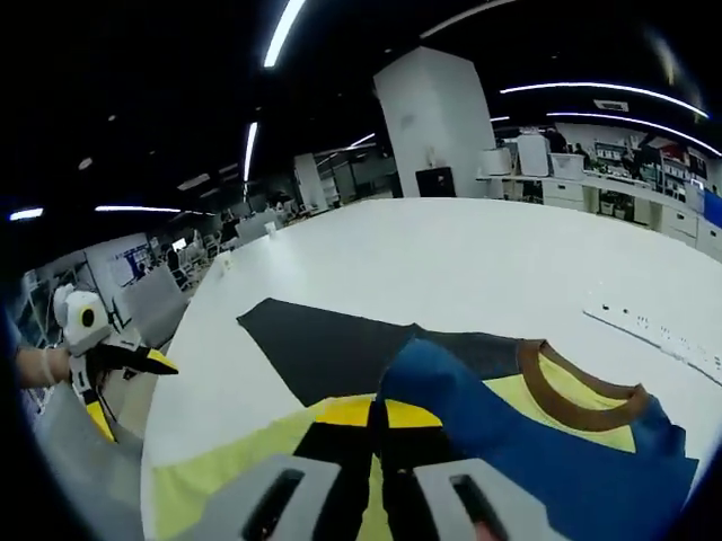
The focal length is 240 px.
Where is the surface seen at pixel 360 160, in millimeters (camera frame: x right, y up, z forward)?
(-280, 2832, 4751)

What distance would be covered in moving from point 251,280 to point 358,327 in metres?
0.463

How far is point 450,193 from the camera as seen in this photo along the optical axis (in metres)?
2.228

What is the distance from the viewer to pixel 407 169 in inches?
106.44

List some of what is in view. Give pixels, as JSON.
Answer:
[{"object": "blue sleeve", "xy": [508, 434]}]

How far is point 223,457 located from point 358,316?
0.243m

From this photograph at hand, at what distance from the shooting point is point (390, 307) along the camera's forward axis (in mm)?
325

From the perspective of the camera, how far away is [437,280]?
0.359 m

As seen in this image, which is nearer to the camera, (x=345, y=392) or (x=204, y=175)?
(x=345, y=392)

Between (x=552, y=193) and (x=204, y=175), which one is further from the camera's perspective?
(x=204, y=175)

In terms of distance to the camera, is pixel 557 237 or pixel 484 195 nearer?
pixel 557 237

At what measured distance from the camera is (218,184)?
442.0 centimetres

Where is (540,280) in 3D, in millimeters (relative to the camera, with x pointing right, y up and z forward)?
(243, 11, 283)

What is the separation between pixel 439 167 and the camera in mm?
2274

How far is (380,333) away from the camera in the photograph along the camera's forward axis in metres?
0.279

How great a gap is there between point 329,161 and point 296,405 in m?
5.775

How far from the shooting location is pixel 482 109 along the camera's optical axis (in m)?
2.134

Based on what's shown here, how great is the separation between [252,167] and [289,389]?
5.960 metres
